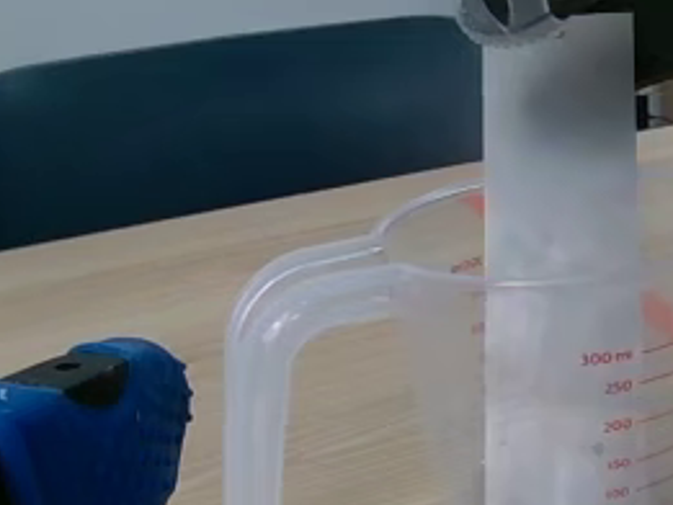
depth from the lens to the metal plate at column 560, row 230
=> roughly 28.5 centimetres
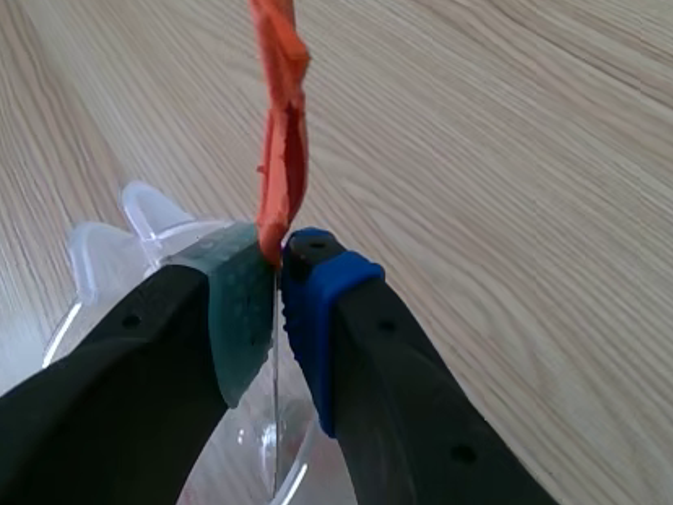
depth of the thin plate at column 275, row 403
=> roughly 24.2 centimetres
